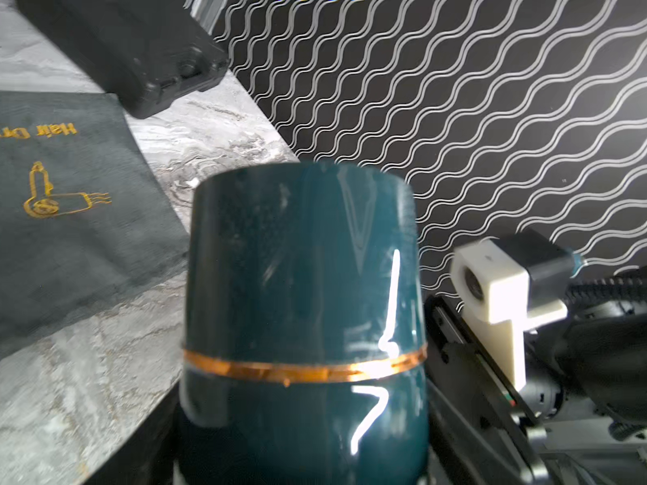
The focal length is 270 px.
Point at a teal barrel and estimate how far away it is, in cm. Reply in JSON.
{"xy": [302, 379], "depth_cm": 5.6}
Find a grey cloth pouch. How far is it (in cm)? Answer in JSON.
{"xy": [54, 231], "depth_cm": 26.7}
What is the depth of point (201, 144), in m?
0.46
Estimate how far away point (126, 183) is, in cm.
33.7
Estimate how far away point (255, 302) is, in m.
0.06
